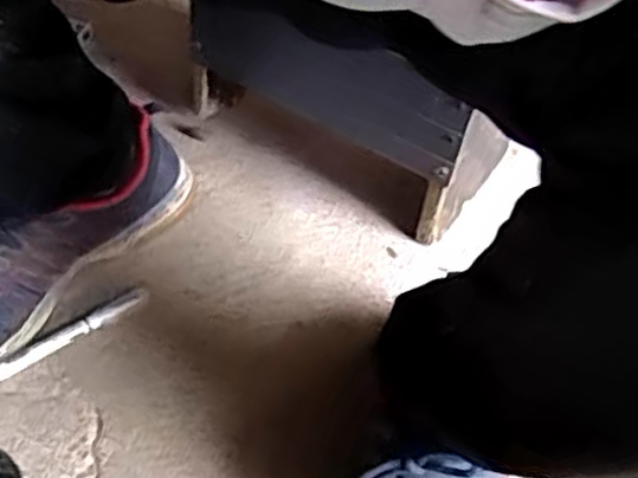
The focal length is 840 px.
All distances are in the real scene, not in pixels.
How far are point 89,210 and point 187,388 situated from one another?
5.91 inches

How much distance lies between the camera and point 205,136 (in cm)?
77.3

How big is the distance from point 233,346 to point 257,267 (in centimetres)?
7.6

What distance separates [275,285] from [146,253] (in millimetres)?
109

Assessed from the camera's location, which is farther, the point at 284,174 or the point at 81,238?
the point at 284,174

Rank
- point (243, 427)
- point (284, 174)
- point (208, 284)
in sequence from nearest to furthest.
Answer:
point (243, 427)
point (208, 284)
point (284, 174)

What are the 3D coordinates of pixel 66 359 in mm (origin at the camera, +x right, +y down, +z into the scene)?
(-190, 90, 628)

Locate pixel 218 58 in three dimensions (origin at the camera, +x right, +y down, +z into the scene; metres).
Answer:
(-0.085, -0.152, 0.705)

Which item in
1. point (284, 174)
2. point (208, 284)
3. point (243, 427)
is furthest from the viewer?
point (284, 174)

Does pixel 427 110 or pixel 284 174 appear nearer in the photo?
pixel 427 110

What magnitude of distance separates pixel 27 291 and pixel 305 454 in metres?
0.236

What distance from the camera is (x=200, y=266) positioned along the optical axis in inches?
27.14

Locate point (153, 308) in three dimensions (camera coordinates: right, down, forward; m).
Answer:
(-0.130, 0.054, 0.658)

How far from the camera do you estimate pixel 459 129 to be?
0.610m

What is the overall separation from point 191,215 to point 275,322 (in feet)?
0.408

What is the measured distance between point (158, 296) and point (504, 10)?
1.611ft

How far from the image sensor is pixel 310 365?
0.643m

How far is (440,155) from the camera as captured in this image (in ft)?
2.090

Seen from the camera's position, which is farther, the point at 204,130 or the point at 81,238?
the point at 204,130

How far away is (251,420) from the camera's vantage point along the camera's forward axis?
612mm

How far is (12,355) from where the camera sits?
24.22 inches

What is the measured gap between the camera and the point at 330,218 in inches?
28.67

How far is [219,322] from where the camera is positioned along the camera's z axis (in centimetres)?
66.0
